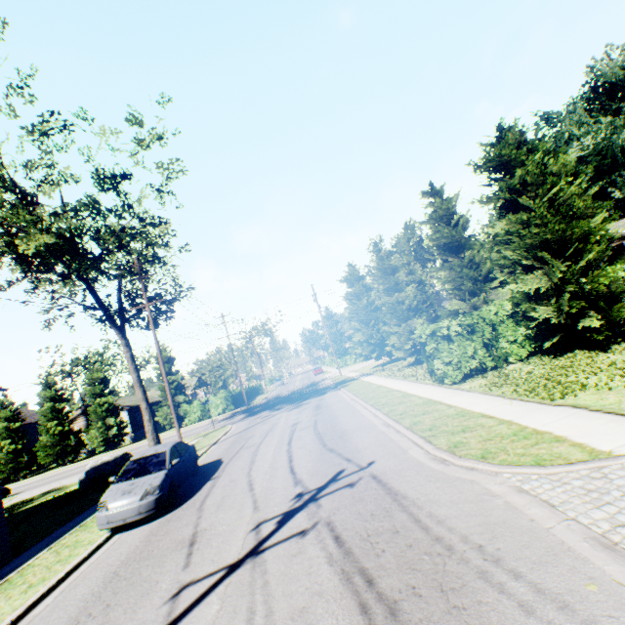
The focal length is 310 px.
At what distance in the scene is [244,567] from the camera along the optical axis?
5199mm

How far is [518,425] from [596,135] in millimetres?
63432

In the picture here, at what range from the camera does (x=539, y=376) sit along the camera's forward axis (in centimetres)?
1071

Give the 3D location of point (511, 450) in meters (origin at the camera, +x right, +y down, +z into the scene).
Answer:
(3.85, 2.68, 6.05)

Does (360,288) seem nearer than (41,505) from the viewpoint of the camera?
No

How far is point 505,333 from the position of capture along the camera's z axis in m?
14.1

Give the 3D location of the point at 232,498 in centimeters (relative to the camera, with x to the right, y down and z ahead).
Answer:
(-220, 514, 863)

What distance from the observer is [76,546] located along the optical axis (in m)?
8.55

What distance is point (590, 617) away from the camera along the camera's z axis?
2770 mm

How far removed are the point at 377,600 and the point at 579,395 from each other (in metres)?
7.58

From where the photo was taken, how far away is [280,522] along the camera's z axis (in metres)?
6.35

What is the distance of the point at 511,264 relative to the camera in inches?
520

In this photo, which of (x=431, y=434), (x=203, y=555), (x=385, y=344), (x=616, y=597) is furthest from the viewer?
(x=385, y=344)

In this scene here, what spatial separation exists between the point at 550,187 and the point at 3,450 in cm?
5610

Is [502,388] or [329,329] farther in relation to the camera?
[329,329]

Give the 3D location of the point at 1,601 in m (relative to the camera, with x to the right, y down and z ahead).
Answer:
(-6.66, 6.18, 6.69)

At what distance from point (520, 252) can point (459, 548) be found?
1260 centimetres

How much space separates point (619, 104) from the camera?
5294 cm

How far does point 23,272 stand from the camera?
77.8ft

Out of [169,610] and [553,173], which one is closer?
[169,610]

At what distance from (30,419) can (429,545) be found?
225 ft

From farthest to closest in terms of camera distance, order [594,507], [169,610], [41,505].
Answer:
[41,505], [169,610], [594,507]

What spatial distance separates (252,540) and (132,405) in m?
43.8
